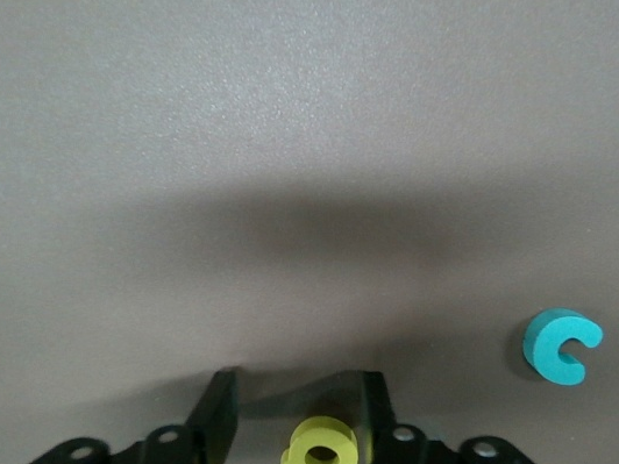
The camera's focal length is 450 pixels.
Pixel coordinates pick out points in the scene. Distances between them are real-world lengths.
point column 297, row 190 to point column 395, row 197 straight line: 1.3 in
point column 300, row 169 distance from viewpoint: 5.8 in
point column 395, row 197 distance to camera: 5.9 in
distance from camera to point column 297, row 190: 5.9 in
point column 289, row 407 depth: 6.4 in
camera range to point column 605, row 276: 6.0 in
